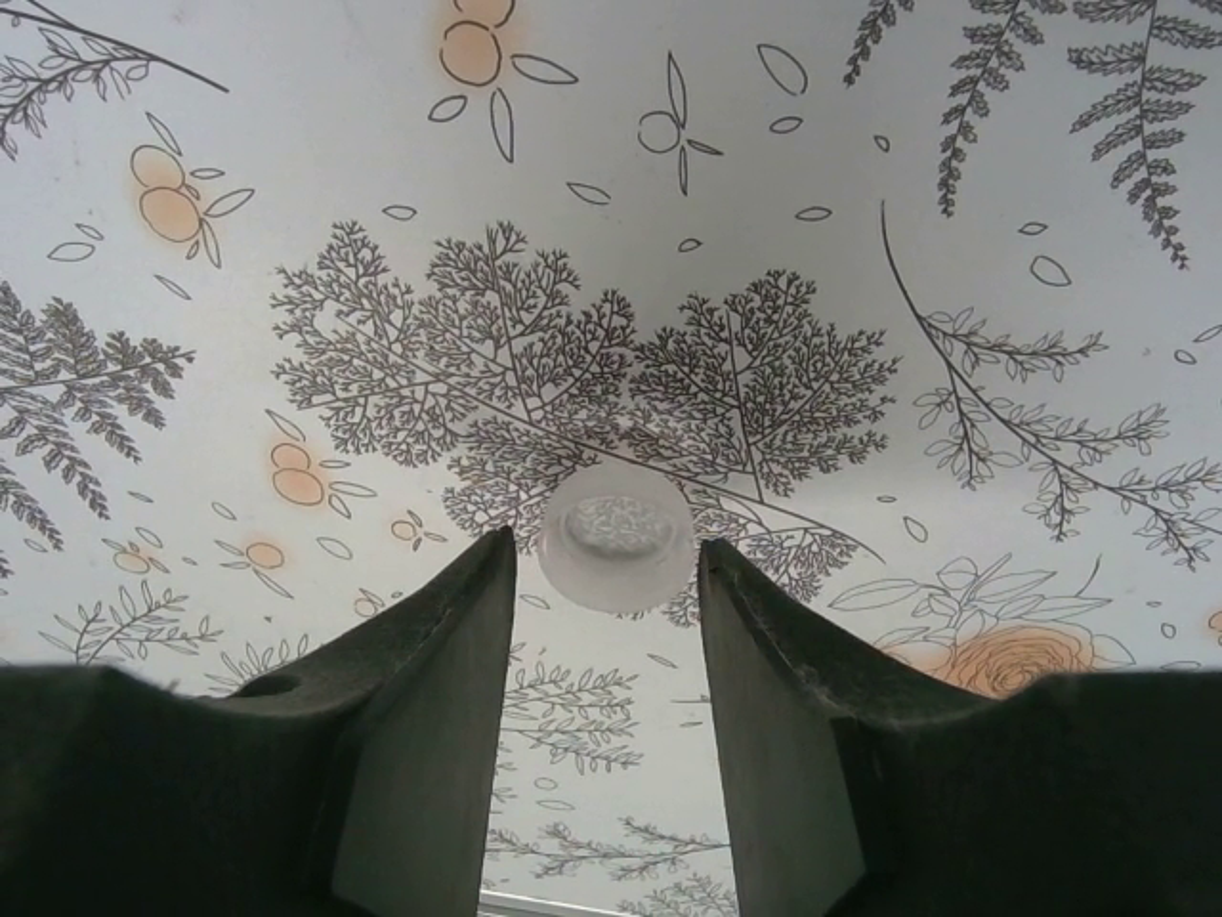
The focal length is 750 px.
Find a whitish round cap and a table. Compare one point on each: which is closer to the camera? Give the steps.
Whitish round cap: at (615, 535), depth: about 16.0 cm
Table: at (993, 249), depth: about 12.9 cm
Depths: 12.9 < 16.0
Closer: table
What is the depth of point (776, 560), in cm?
17.1
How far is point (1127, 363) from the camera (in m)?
0.140
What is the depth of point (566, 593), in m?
0.168
